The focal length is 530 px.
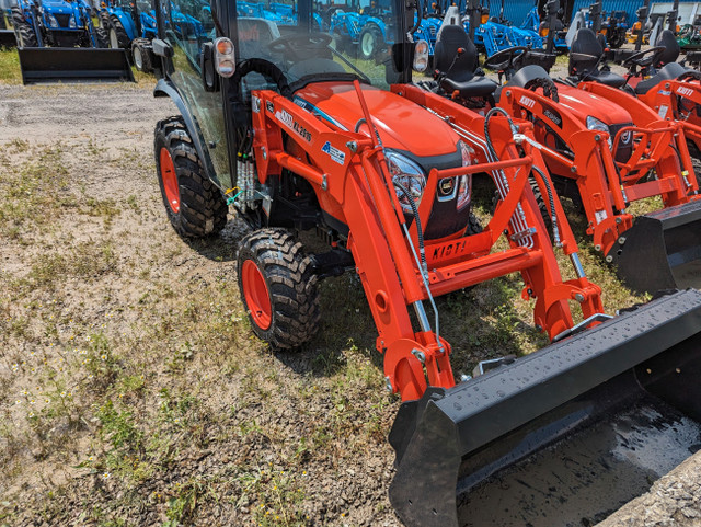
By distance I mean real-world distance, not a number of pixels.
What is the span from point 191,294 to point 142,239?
1.14 meters

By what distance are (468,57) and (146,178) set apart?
13.5ft

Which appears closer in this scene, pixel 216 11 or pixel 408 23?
pixel 216 11

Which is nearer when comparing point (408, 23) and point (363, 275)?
point (363, 275)

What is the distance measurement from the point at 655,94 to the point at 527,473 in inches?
230

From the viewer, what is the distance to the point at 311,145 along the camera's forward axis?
2973 mm

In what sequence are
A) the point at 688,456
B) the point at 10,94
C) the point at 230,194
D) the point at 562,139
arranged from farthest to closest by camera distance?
the point at 10,94 > the point at 562,139 > the point at 230,194 > the point at 688,456

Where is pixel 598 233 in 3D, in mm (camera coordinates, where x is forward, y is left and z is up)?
(4438, -2089, 249)

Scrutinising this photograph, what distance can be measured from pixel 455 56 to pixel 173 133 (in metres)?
3.58

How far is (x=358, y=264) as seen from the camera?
277 centimetres

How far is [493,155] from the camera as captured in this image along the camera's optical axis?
333cm

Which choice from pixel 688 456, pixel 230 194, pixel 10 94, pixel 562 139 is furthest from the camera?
pixel 10 94

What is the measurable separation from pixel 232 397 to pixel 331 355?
66 cm

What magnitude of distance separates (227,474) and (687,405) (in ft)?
7.75

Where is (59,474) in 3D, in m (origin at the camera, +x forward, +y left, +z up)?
(2.49, 1.38, -1.00)

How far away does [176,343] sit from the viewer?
11.3ft

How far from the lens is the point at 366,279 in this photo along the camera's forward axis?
8.96 feet

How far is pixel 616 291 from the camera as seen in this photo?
4207 mm

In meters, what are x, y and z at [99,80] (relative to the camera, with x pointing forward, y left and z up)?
(11.11, 5.30, 3.86)

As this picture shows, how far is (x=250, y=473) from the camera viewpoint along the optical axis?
252cm

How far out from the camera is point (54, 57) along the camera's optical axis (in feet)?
34.6

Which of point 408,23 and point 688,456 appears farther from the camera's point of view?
point 408,23

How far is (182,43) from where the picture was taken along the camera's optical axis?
3.95 metres
